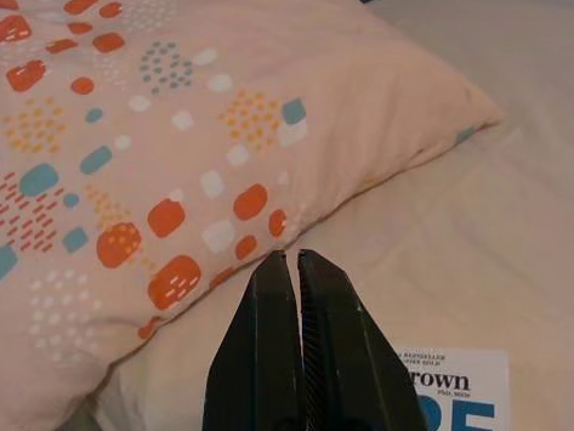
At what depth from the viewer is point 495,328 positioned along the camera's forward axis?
0.416 m

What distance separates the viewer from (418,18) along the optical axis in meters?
0.818

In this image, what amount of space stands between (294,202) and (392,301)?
0.403ft

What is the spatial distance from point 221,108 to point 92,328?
0.211 metres

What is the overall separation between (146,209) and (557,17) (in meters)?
0.729

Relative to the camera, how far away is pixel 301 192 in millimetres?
452

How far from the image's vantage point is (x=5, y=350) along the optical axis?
1.120 ft

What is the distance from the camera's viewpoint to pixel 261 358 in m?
0.074

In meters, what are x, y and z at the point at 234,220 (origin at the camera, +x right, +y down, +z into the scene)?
(-0.045, 0.004, 0.416)

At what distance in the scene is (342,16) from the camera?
53.1 cm

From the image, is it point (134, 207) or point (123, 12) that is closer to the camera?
point (134, 207)

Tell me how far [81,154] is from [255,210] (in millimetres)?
152

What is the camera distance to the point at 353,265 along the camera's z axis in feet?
1.545

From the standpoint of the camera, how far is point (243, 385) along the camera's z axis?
0.071 metres

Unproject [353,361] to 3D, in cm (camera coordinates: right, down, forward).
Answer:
(1.0, 2.2, 7.5)

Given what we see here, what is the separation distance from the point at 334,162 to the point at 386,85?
10.2 centimetres

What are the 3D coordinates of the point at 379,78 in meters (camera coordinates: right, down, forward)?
(0.091, -0.137, 0.498)

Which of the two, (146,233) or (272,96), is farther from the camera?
(272,96)

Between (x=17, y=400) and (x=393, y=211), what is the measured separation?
380 mm

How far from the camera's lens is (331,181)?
474 millimetres

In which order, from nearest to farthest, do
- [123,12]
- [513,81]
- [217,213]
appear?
[217,213] → [123,12] → [513,81]

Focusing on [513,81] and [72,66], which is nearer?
[72,66]

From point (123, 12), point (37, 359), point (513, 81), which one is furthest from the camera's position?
point (513, 81)
